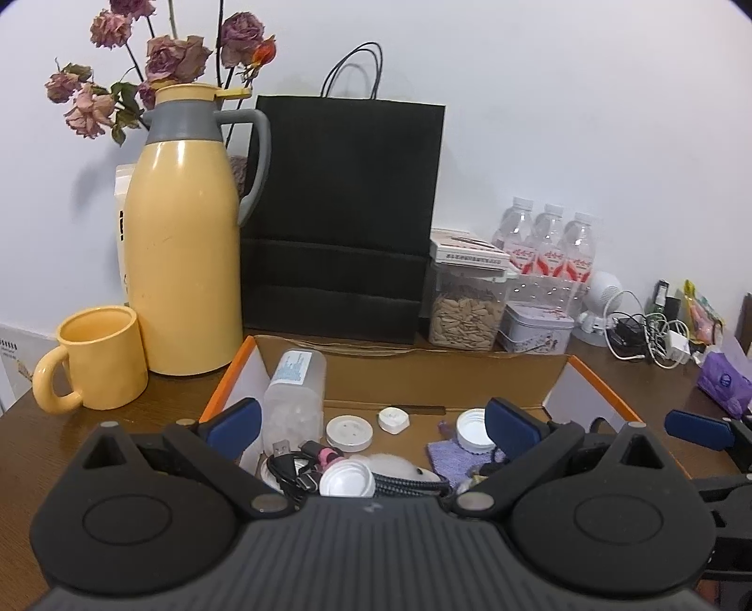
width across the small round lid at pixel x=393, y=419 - 2.8 cm
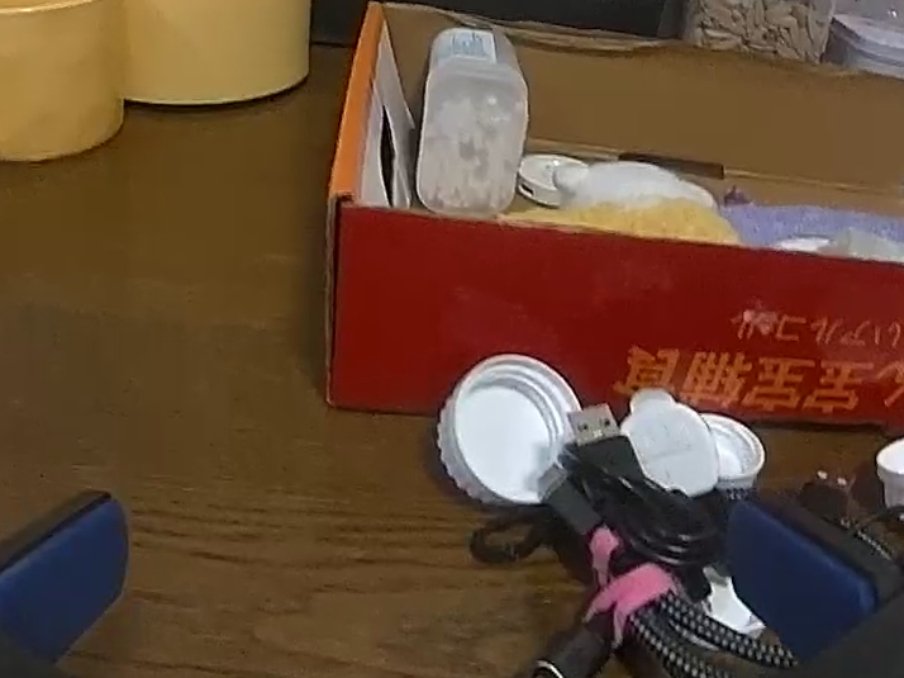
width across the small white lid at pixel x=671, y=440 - 2.0 cm
